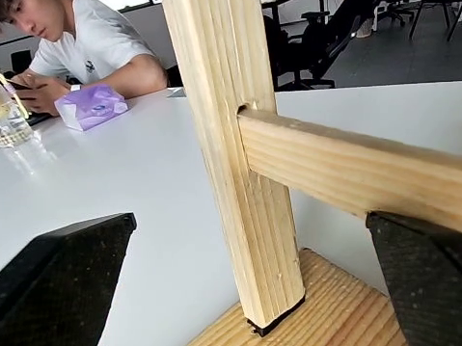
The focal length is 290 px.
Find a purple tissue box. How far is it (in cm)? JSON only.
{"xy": [93, 105], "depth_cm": 63.5}
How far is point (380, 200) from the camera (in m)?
0.09
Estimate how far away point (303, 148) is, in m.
0.11
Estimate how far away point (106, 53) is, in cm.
82.4
